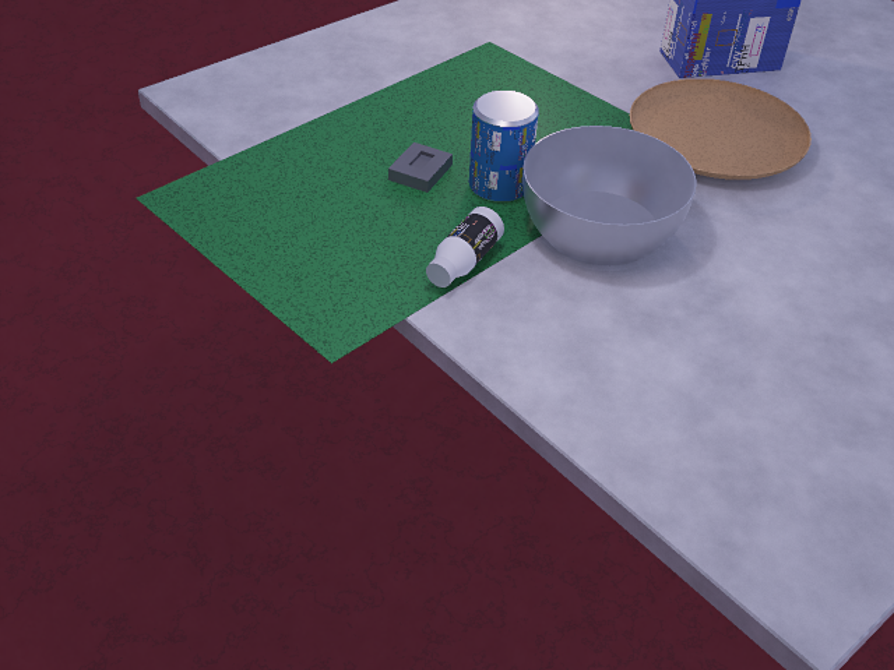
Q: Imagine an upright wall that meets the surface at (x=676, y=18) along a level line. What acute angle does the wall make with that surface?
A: approximately 0°
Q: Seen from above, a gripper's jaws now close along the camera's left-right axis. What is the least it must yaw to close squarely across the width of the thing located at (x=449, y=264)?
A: approximately 29°
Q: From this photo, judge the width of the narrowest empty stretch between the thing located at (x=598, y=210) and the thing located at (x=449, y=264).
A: approximately 1.2 inches
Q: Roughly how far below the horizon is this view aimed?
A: approximately 44°
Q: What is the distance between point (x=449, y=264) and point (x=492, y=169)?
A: approximately 6.4 inches
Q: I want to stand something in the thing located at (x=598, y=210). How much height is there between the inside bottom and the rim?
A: approximately 2.9 inches
